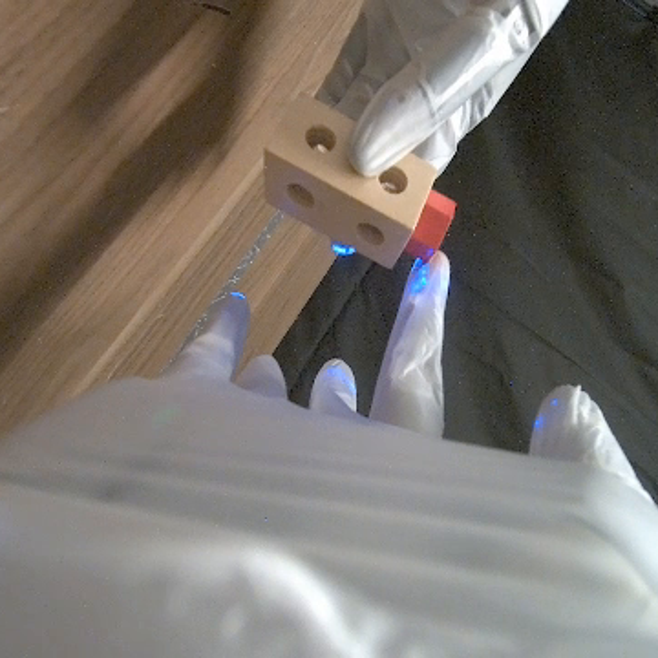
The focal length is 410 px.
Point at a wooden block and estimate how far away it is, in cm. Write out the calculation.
Location: (340, 181)
Edges: (271, 140), (415, 222)
Size in pixels = sqrt((415 - 271)**2 + (222 - 140)**2) = 166 px
Actual size ~ 5.9 cm
Depth = focal length * actual size / size in pixels = 410 * 5.9 / 166 = 14.6 cm
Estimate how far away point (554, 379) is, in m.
0.663
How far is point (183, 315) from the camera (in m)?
0.330
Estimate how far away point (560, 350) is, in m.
0.677
